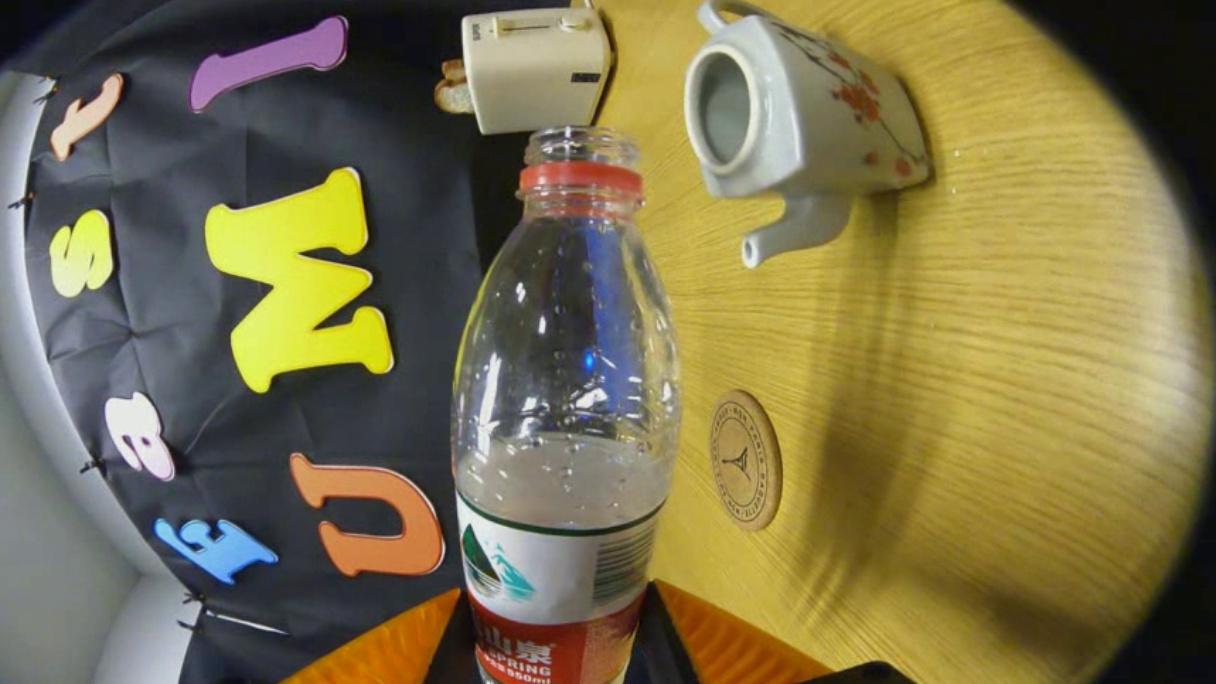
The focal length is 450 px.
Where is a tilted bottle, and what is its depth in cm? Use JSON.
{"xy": [564, 424], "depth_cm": 9.6}
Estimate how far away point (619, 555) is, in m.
0.103
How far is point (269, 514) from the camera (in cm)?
74.4
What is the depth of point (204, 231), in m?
0.535
